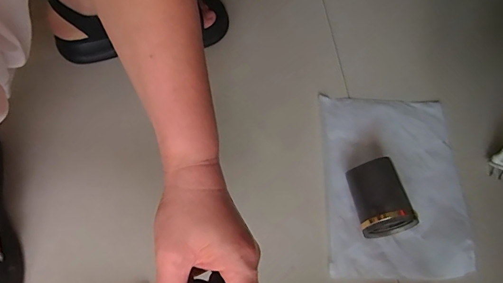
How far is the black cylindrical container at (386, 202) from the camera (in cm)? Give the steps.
Opposite edges: (367, 161), (393, 234)
Physical span ≈ 9.4 cm
Span in pixels = √((393 − 367)² + (234 − 161)²) = 77 px
Focal length ≈ 370 px
Distance = focal length × physical span ÷ span in pixels = 370 × 9.4 ÷ 77 = 45.2 cm
